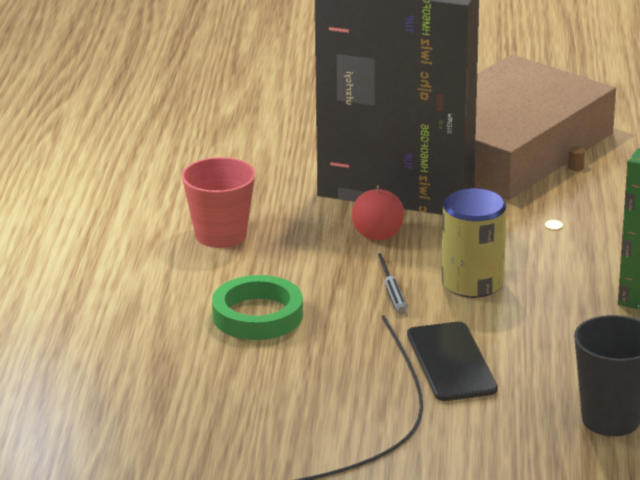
Prompt: how far away is the cylinder @ column 576, row 158 from the camera in this shot
Use a full sentence.
Response: The z-distance from the camera to the cylinder @ column 576, row 158 is 2.74 m.

Prompt: Work out how far the point at column 537, row 351 is from the cylinder @ column 576, row 158. Use a full sentence.
Response: The distance of the point at column 537, row 351 from the cylinder @ column 576, row 158 is about 0.44 m.

Prompt: The can @ column 473, row 242 is less than 1 m from camera, true?
Response: No

Prompt: What distance is the box @ column 534, row 122 from the camera at? Use a full sentence.
Response: Measured from the camera, the box @ column 534, row 122 is 2.71 m away.

Prompt: Which object has the greater depth, the point at column 308, row 179 or the point at column 253, row 459? Use a full sentence.
Response: Depth comparison of the point at column 308, row 179 and the point at column 253, row 459: the farther is the point at column 308, row 179.

